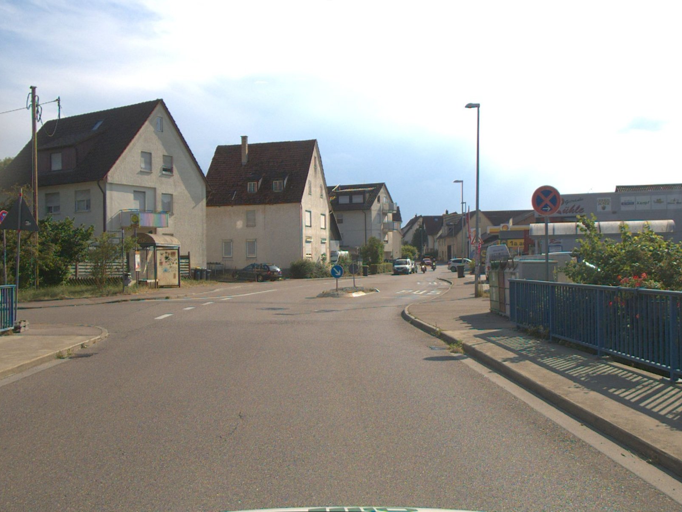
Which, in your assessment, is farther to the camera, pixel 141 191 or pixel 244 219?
pixel 244 219

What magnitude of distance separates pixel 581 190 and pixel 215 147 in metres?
41.9

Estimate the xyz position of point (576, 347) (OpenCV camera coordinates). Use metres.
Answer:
(3.63, 1.35, 10.72)

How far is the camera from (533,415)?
6.84 m

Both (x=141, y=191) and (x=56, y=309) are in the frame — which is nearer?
(x=56, y=309)

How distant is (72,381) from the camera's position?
8896mm

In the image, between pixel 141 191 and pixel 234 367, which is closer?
pixel 234 367

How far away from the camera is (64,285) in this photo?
30.9 meters

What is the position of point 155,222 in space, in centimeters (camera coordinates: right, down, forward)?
(-1240, -216, 4575)

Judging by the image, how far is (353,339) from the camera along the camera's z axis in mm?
12879

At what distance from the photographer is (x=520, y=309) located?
14.2 metres

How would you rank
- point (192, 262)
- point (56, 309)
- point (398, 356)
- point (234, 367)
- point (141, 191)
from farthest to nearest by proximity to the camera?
point (192, 262) > point (141, 191) > point (56, 309) > point (398, 356) > point (234, 367)

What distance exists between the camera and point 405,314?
19.8 m

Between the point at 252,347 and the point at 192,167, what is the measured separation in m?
40.5

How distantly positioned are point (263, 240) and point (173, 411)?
187 feet

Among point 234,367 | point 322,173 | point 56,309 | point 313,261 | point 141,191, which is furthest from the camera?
point 322,173

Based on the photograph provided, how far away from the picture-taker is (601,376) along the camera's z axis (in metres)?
8.19

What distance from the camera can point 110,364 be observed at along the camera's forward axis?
414 inches

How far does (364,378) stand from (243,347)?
366 cm

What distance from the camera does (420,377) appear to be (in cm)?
888

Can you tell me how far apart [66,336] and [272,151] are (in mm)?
55378

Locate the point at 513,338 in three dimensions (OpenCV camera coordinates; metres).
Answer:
(3.00, 1.37, 12.02)

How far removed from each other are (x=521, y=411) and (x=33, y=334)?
10.6 m
